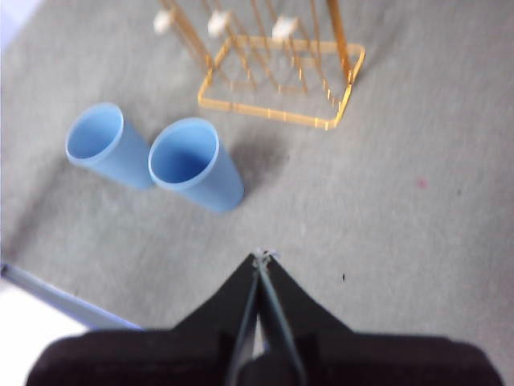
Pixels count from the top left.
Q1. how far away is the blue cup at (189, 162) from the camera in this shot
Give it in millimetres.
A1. Around 441 millimetres.

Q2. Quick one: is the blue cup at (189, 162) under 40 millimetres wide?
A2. No.

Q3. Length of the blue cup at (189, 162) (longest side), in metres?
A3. I make the blue cup at (189, 162) about 0.110 metres.

